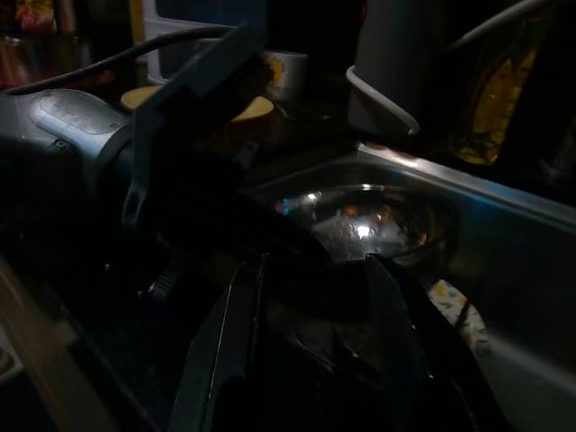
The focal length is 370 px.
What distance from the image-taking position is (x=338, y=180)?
51.0 cm

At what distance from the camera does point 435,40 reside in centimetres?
46.4

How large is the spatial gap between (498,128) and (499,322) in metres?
0.24

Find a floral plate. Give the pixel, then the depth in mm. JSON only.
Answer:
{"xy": [449, 304], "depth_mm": 457}

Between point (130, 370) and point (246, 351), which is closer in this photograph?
point (246, 351)

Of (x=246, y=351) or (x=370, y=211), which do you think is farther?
(x=370, y=211)

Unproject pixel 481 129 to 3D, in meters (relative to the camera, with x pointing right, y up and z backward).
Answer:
(0.249, 0.100, -0.463)

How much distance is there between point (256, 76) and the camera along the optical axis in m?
0.15

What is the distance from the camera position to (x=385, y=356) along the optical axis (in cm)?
8.6

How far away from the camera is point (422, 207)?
26.4 cm

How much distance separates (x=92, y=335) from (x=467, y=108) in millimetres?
496

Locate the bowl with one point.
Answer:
[360,220]

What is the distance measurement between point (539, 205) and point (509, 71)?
0.531 feet

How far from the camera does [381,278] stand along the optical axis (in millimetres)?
98

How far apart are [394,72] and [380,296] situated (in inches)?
17.96

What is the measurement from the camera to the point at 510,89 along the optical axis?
42.9 centimetres

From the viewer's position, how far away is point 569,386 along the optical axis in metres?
0.41

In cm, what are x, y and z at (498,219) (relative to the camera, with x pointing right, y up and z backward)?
(25.9, -1.4, -44.1)

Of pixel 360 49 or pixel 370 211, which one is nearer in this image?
pixel 370 211
